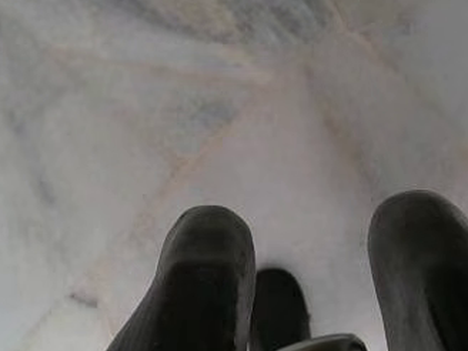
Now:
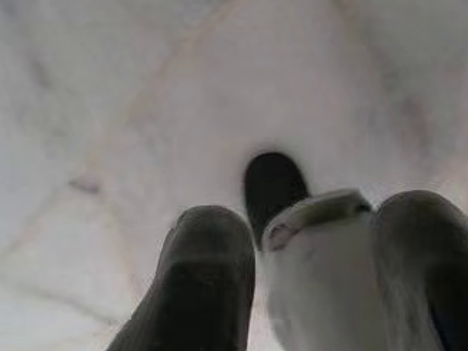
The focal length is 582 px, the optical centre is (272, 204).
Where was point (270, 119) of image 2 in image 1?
[263, 238]
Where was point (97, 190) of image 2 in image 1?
[96, 304]
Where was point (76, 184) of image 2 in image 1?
[76, 298]
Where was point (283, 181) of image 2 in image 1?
[274, 301]
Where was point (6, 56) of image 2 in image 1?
[13, 174]
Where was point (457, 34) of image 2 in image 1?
[445, 158]
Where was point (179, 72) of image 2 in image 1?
[177, 191]
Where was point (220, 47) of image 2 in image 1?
[217, 169]
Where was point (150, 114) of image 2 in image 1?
[148, 232]
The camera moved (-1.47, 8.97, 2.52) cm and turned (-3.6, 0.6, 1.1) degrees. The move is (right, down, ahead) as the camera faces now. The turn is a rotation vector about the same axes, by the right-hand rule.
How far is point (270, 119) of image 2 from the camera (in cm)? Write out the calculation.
Same point in image 1: (263, 238)
Lens distortion: small
Without the rotation = (263, 238) rotated by (3.6, -0.6, -1.1) degrees = (257, 202)
Disparity in y = 202 - 119 = 83 px
Pixels from centre = 202 - 204 = -2 px
Depth = (focal length × move down - pixels from centre × move ahead) / disparity = (582 × 8.97 - (-2) × 2.52) / 83 = (5220.54 - (-5.04)) / 83 = 5225.58 / 83 = 63.0 cm
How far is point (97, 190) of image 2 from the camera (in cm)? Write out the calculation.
Same point in image 1: (96, 304)
Lens distortion: small
Without the rotation = (96, 304) rotated by (3.6, -0.6, -1.1) degrees = (93, 270)
Disparity in y = 270 - 190 = 80 px
Pixels from centre = 270 - 204 = 66 px
Depth = (focal length × move down - pixels from centre × move ahead) / disparity = (582 × 8.97 - 66 × 2.52) / 80 = (5220.54 - 166.32) / 80 = 5054.22 / 80 = 63.2 cm
